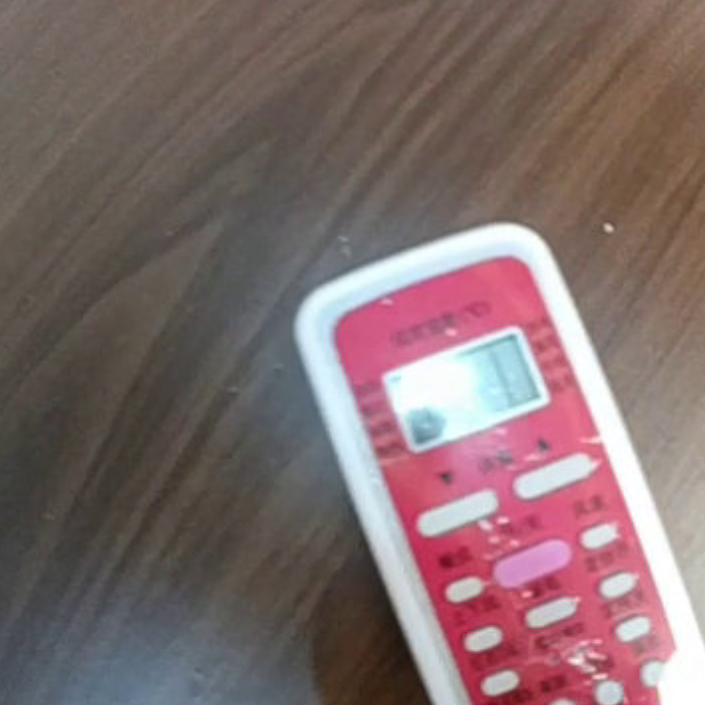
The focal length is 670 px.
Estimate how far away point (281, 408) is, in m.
0.141
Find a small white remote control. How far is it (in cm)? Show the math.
Location: (515, 566)
Edges: (394, 603), (651, 503)
Apparent size = √((651 - 394)² + (603 - 503)²) = 276 px
Actual size ≈ 5.3 cm
Depth = focal length × actual size / apparent size = 670 × 5.3 / 276 = 12.9 cm
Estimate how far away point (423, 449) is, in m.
0.124
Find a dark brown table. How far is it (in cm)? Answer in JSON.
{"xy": [38, 251], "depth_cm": 14.5}
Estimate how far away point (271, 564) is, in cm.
13.8
